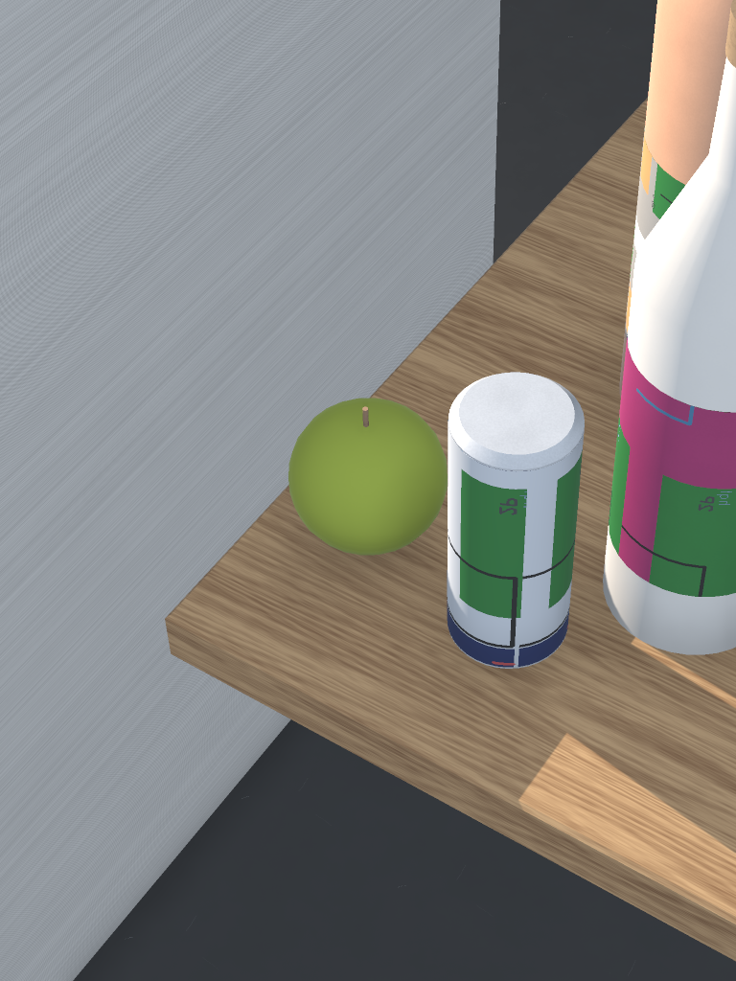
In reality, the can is 2 inches wide.
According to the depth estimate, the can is 29 inches from the camera.
